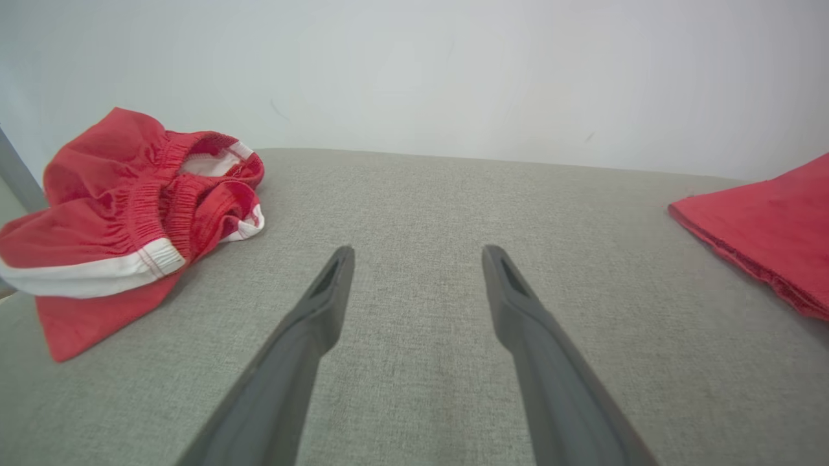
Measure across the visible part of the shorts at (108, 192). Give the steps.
True span ≈ 12.0 cm
Edge pixels: (71, 141), (175, 283)
Span in pixels = √((175 - 71)² + (283 - 141)²) = 176 px
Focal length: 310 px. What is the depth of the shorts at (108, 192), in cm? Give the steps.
Distance from the camera = focal length × true span / span in pixels = 310 × 12.0 / 176 = 21.1 cm
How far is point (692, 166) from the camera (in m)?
0.564
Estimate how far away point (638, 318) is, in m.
0.203
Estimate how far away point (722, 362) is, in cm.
18.1
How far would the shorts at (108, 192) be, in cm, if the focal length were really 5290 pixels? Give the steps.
Distance from the camera = focal length × true span / span in pixels = 5290 × 12.0 / 176 = 360.7 cm
